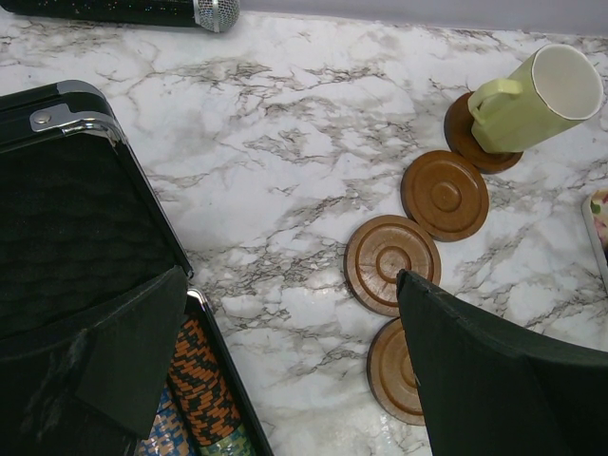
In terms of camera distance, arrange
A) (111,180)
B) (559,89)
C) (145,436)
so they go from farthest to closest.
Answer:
(559,89) → (111,180) → (145,436)

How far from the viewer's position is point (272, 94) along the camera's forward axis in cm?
42.5

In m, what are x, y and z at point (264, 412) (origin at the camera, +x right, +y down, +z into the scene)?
(-0.040, 0.171, 0.352)

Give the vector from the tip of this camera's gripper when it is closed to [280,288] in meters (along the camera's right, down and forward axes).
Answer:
(-0.020, 0.038, 0.231)

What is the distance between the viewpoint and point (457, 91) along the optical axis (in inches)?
18.95

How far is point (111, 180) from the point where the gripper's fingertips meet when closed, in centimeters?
11.2

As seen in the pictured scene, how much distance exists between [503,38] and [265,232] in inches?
17.39

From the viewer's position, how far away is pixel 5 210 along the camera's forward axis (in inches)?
6.96

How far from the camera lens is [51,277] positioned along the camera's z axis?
247mm

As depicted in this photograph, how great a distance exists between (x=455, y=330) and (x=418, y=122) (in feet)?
1.351

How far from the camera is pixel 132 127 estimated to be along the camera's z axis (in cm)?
38.4

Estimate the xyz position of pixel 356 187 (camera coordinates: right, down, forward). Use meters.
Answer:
(0.057, -0.051, 0.422)

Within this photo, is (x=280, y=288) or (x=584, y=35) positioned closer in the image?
(x=280, y=288)

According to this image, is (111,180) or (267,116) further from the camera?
(267,116)

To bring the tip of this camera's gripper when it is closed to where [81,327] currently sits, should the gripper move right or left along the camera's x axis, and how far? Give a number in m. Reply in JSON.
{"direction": "left", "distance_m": 0.047}

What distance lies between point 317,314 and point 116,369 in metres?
0.297

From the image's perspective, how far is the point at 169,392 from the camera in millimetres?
310

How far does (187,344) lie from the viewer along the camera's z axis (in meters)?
0.309

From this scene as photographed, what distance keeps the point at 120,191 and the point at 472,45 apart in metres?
0.505

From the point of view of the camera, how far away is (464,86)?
485 mm

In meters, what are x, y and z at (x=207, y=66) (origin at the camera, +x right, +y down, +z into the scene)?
(-0.111, -0.187, 0.416)

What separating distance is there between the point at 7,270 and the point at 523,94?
0.443 meters

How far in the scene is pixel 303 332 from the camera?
375 mm

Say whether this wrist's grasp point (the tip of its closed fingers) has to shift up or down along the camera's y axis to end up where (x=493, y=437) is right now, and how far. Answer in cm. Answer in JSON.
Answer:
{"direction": "down", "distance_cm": 2.4}

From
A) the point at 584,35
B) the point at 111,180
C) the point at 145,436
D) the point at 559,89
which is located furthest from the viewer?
the point at 584,35

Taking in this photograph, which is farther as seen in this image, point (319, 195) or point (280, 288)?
point (319, 195)

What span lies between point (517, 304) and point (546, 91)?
0.234 m
